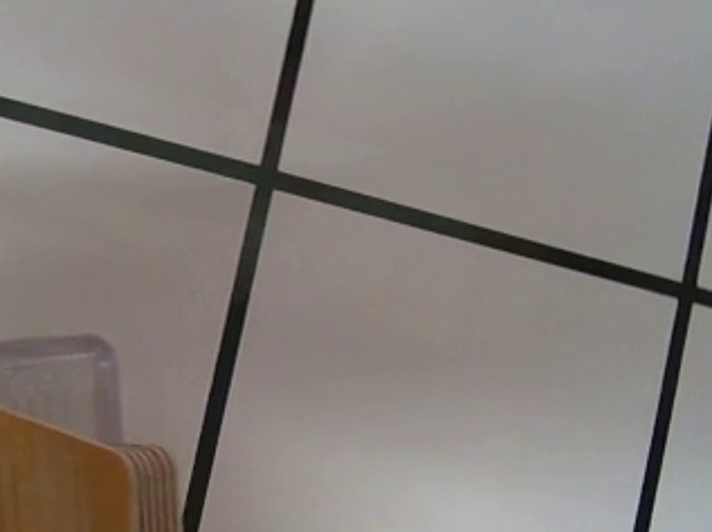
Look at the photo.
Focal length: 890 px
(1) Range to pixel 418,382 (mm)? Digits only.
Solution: 190
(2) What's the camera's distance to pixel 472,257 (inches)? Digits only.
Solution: 7.8
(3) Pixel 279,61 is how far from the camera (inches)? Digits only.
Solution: 7.4
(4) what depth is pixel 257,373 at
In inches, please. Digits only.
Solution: 7.0
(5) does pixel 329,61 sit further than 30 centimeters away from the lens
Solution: No.
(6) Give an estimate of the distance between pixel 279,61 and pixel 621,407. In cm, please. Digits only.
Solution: 10.6
